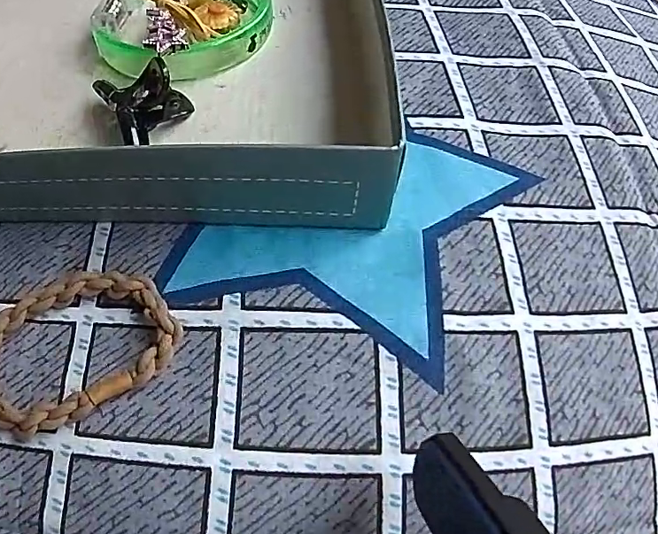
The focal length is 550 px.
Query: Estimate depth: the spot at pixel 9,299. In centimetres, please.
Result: 14.9cm
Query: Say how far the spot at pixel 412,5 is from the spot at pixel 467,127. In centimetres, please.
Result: 8.4cm
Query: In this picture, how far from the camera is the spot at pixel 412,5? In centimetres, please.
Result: 23.9cm
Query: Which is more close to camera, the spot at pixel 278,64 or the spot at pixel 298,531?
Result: The spot at pixel 298,531
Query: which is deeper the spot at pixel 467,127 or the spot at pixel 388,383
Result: The spot at pixel 467,127
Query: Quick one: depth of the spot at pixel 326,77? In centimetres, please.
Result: 20.2cm
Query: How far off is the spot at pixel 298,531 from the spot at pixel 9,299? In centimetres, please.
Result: 11.2cm
